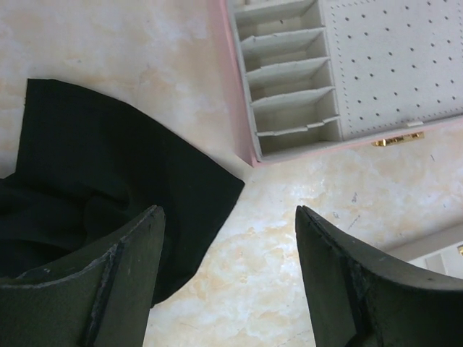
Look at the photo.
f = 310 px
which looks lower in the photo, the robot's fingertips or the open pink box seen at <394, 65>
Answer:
The robot's fingertips are lower in the photo.
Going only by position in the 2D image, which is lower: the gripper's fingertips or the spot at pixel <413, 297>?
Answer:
The spot at pixel <413, 297> is lower in the 2D image.
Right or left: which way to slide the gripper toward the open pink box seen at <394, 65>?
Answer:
Right, judging by the image.
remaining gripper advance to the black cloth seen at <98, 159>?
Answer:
About 81 millimeters along the axis.
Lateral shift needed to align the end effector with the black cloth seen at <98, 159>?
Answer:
Should be 100 millimeters left.
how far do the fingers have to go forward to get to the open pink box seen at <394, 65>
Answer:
Approximately 119 millimeters.
